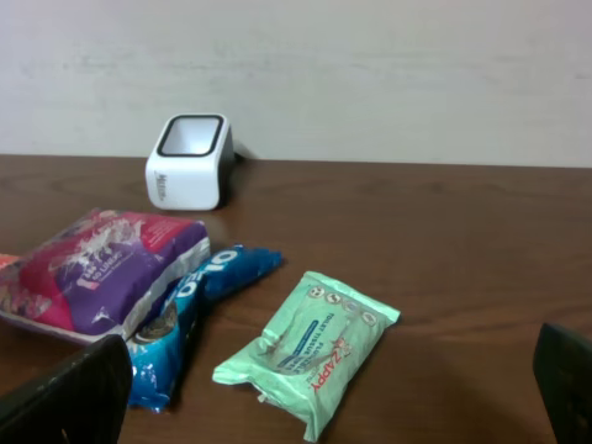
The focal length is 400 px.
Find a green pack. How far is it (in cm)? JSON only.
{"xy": [299, 363], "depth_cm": 25.7}
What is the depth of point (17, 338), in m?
0.320
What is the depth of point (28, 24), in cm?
56.0
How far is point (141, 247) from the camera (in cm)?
32.6
